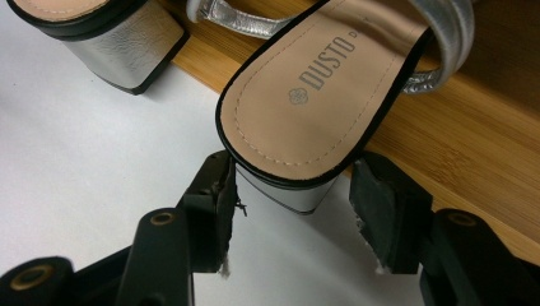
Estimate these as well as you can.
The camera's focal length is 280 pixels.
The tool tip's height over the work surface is 4 centimetres.
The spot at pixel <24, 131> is 0 centimetres above the work surface.
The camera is 15 centimetres above the work surface.
